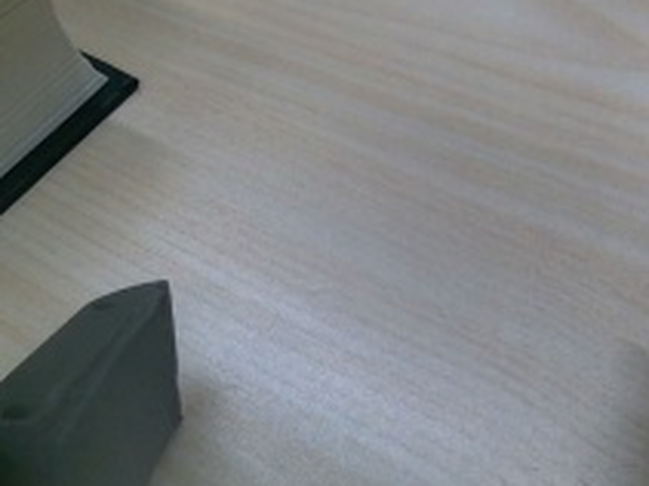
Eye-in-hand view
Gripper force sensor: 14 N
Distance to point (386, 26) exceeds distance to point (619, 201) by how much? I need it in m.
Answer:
Close to 0.028 metres.
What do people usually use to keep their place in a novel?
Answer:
A bookmark
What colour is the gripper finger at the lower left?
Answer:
Dark grey
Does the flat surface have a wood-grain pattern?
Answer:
Yes, the surface shows a streaky wood-grain pattern.
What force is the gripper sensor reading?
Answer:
The gripper force sensor reads 14 N.
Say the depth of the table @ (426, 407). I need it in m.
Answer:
Maybe 0.101 metres.
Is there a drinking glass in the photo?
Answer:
No
